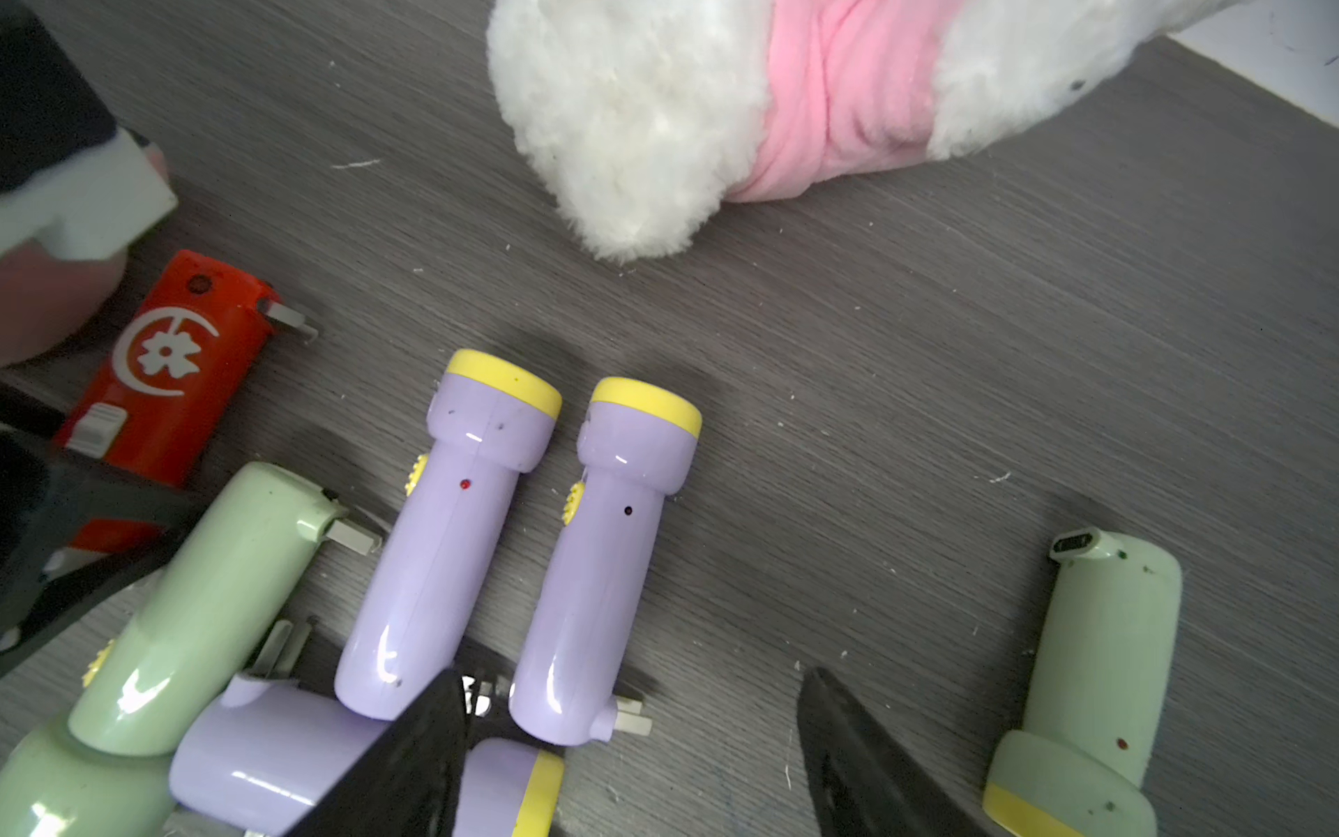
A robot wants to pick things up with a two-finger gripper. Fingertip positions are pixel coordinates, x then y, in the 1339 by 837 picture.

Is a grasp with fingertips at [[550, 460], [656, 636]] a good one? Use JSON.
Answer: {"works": true}

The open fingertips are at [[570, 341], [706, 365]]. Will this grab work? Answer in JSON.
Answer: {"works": false, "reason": "misses"}

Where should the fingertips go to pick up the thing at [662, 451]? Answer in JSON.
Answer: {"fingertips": [[532, 537], [674, 564]]}

